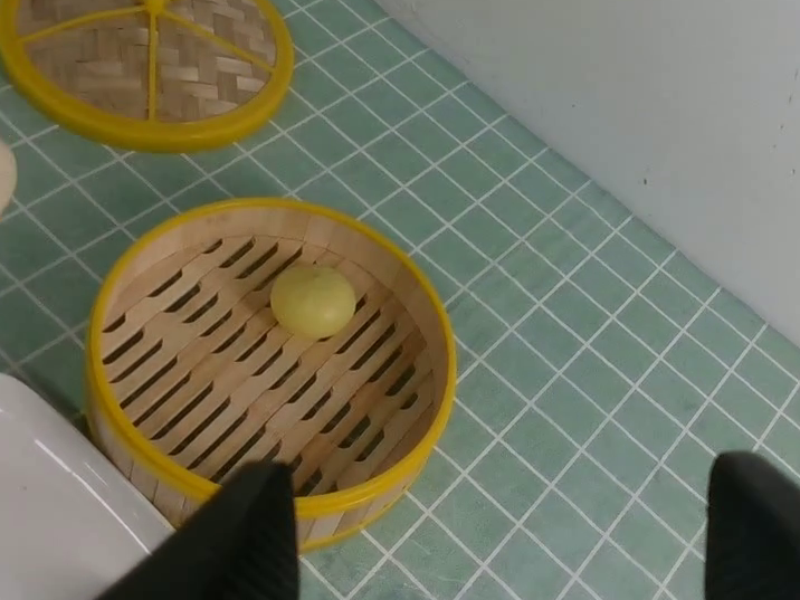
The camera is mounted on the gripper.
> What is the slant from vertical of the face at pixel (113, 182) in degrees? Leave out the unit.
90
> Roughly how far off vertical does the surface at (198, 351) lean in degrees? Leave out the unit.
89
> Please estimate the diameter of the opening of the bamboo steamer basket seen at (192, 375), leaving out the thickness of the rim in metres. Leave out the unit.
0.22
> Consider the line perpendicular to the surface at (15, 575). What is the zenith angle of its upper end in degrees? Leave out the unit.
2
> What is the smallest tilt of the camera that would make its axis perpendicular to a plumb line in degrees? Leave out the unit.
51
